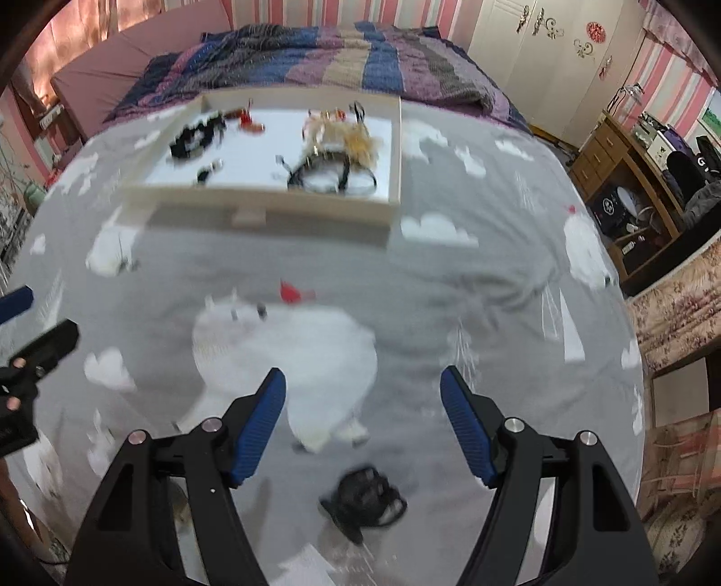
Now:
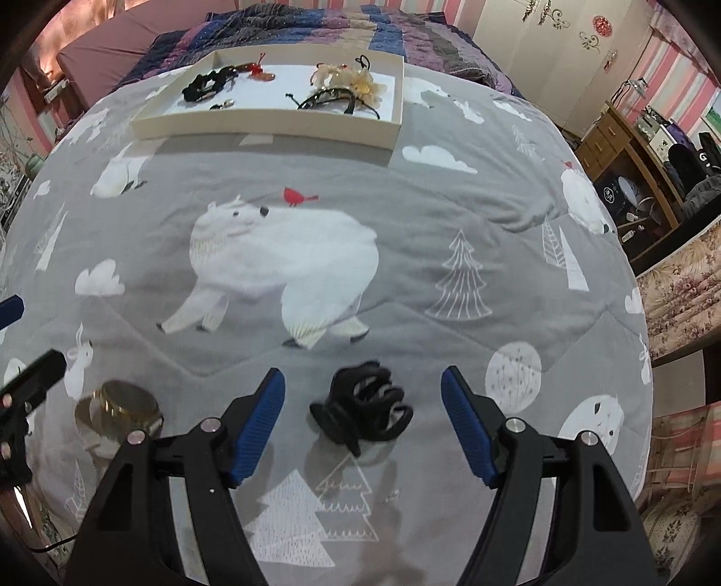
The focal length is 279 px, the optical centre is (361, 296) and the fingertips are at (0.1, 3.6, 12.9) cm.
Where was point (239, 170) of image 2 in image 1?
[233, 259]
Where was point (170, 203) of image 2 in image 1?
[166, 295]
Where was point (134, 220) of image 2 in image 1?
[132, 309]
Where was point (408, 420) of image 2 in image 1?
[404, 514]
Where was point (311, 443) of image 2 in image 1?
[322, 526]
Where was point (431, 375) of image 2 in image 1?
[427, 467]
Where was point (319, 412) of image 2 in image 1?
[327, 505]
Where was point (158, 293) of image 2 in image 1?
[168, 393]
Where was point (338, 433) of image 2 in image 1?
[345, 523]
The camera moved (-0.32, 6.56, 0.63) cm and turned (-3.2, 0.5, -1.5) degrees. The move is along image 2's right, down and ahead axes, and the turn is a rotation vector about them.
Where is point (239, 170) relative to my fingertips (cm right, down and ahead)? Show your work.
Match in image 1: (233, 259)
Lens distortion: too large to triangulate
Depth ~ 21.9 cm
Right of the camera ~ -11.2 cm
Down from the camera ~ -11.5 cm
From the fingertips = (right, down, depth) - fingertips = (-11.2, -11.5, 21.9) - (0.1, 3.6, 12.9) = (-11.3, -15.1, 9.0) cm
Between the fingers? no
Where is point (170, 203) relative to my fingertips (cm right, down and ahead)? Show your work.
Match in image 1: (166, 295)
Lens distortion: too large to triangulate
Depth ~ 19.7 cm
Right of the camera ~ -17.2 cm
Down from the camera ~ -8.3 cm
From the fingertips = (right, down, depth) - fingertips = (-17.2, -8.3, 19.7) - (0.1, 3.6, 12.9) = (-17.3, -11.9, 6.8) cm
Between the fingers? no
